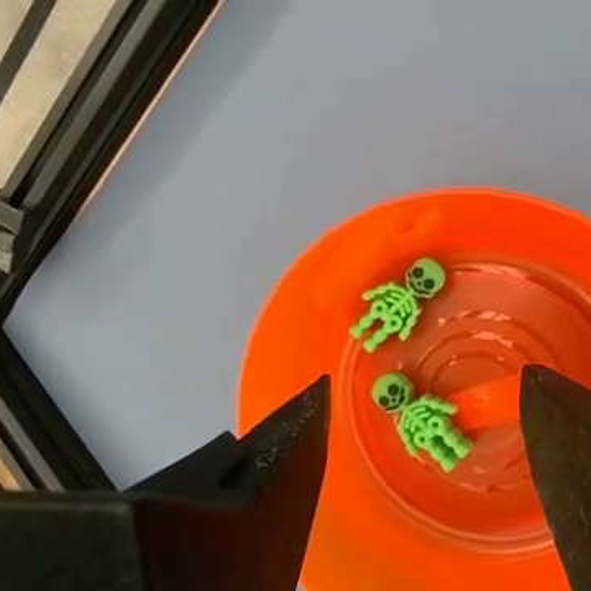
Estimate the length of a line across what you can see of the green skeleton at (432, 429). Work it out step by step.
True size ≈ 3.4 cm
Opposite edges: (373, 395), (468, 450)
Size in pixels = √((468 − 373)² + (450 − 395)²) = 110 px
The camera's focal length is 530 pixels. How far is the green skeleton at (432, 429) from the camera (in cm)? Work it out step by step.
Distance from the camera = focal length × true size ÷ size in pixels = 530 × 3.4 ÷ 110 = 16.4 cm
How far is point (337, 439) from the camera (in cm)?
17.6
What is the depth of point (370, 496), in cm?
17.5
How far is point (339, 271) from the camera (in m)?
0.151
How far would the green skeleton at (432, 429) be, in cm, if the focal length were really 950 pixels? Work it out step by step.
Distance from the camera = focal length × true size ÷ size in pixels = 950 × 3.4 ÷ 110 = 29.4 cm
